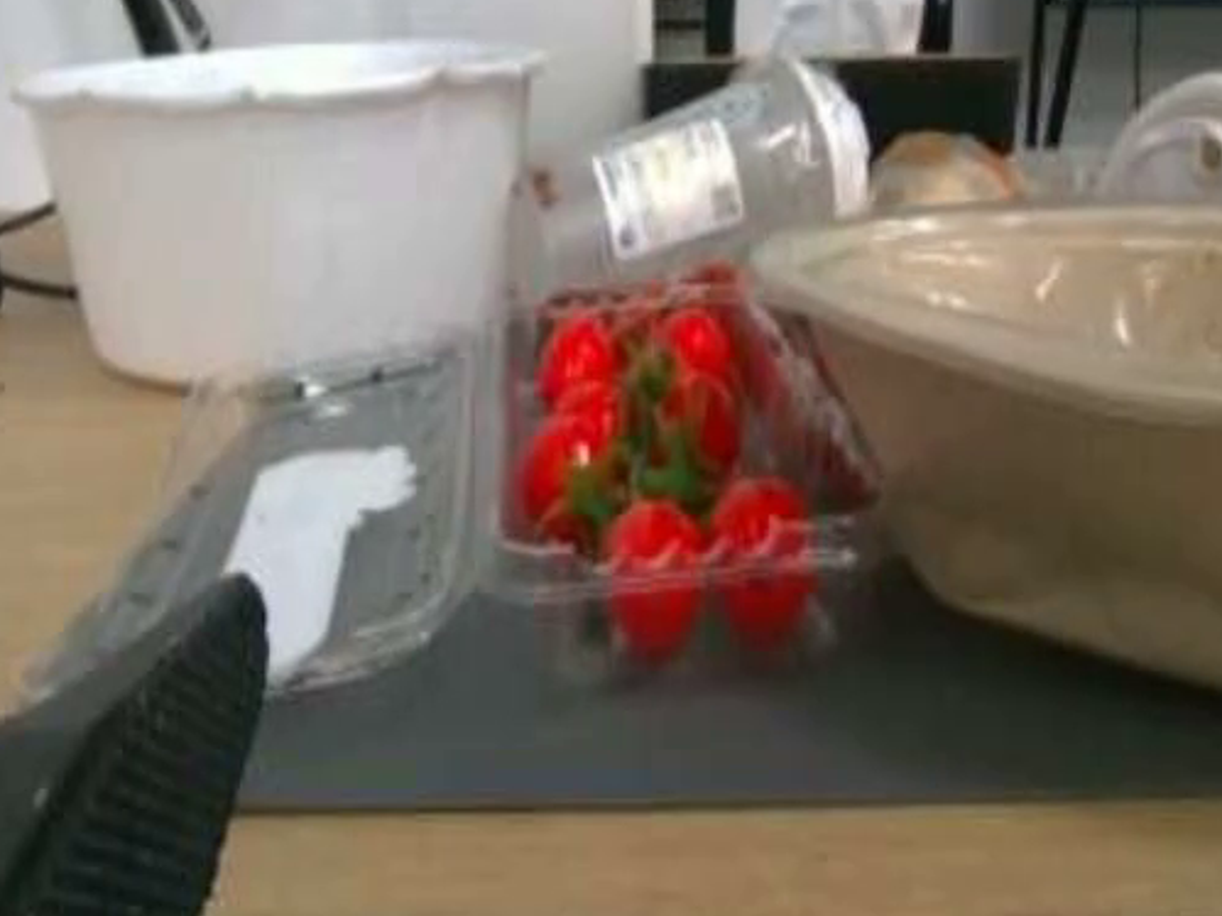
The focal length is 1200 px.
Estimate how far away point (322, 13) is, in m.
0.79
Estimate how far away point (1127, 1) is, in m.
2.53
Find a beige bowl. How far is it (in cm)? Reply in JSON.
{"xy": [1081, 385], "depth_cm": 21.7}
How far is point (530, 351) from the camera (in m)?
0.46
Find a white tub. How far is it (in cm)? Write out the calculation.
Position in the image: (280, 206)
Edge pixels: (67, 230), (511, 187)
Span in pixels = sqrt((511 - 67)**2 + (230 - 187)**2) = 446 px
Actual span ~ 17.2 cm
Depth = focal length * actual span / span in pixels = 1200 * 17.2 / 446 = 46.3 cm
